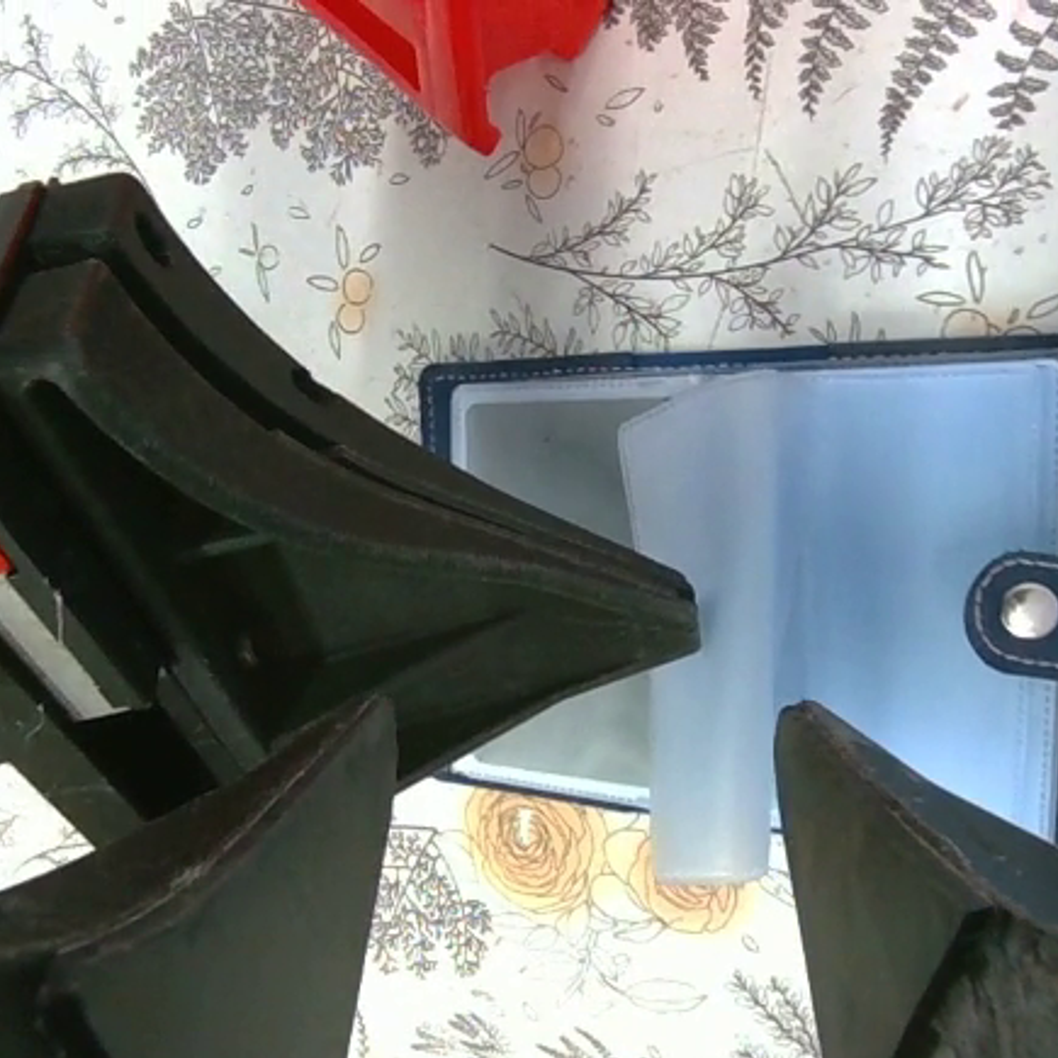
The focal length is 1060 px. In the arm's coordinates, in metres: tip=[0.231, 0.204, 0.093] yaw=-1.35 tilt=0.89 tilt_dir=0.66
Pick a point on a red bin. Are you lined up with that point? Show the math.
Red bin: at (439, 47)
Going straight down, the gripper lands at: (746, 656)
Error right in the image ≈ -0.052 m
Error up in the image ≈ 0.116 m
Image right, in the arm's axes = (cos(yaw), sin(yaw)) = (cos(-1.35), sin(-1.35)) = (0.219, -0.976)
Image up, in the arm's axes = (-sin(yaw), cos(yaw)) = (0.976, 0.219)
Move = error right × image right + error up × image up = -0.052 × (0.219, -0.976) + 0.116 × (0.976, 0.219) = (0.102, 0.076) m
New position = tip + move = (0.231, 0.204) + (0.102, 0.076) = (0.333, 0.280) m
Distance to move = √(0.102² + 0.076²) = 0.127 m
Lined up (within 0.02 m)? 0.127 ≥ 0.02, so no
